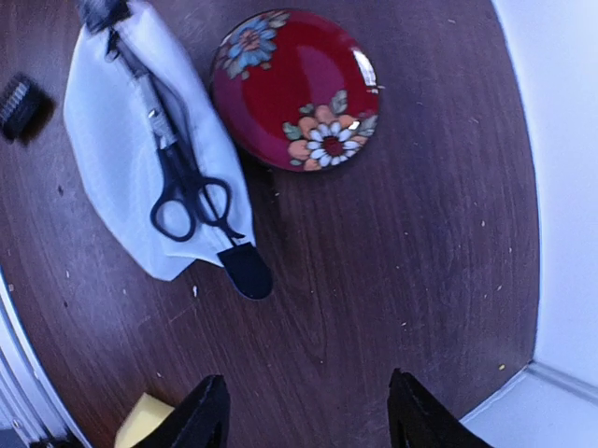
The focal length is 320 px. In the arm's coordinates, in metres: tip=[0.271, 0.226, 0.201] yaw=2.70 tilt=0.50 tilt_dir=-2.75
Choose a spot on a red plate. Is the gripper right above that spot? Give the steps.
Red plate: at (295, 88)
Where the gripper would land: (231, 275)
Error right in the image ≈ 0.058 m
Error up in the image ≈ 0.168 m
Image right, in the arm's axes = (cos(yaw), sin(yaw)) = (cos(2.70), sin(2.70)) = (-0.904, 0.427)
Image up, in the arm's axes = (-sin(yaw), cos(yaw)) = (-0.427, -0.904)
Move = error right · image right + error up · image up = 0.058 · (-0.904, 0.427) + 0.168 · (-0.427, -0.904) = (-0.124, -0.127) m
Goal = tip + move = (0.271, 0.226) + (-0.124, -0.127) = (0.147, 0.099) m
Length of the move = √((-0.124)² + (-0.127)²) = 0.177 m
Lined up (within 0.02 m)? 0.177 ≥ 0.02, so no
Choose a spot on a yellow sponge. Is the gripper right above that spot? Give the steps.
Yellow sponge: at (150, 411)
Where the gripper would land: (231, 275)
Error right in the image ≈ -0.089 m
Error up in the image ≈ -0.122 m
Image right, in the arm's axes = (cos(yaw), sin(yaw)) = (cos(2.70), sin(2.70)) = (-0.904, 0.427)
Image up, in the arm's axes = (-sin(yaw), cos(yaw)) = (-0.427, -0.904)
Move = error right · image right + error up · image up = -0.089 · (-0.904, 0.427) + (-0.122) · (-0.427, -0.904) = (0.133, 0.072) m
Goal = tip + move = (0.271, 0.226) + (0.133, 0.072) = (0.404, 0.298) m
Length of the move = √(0.133² + 0.072²) = 0.151 m
Lined up (within 0.02 m)? 0.151 ≥ 0.02, so no
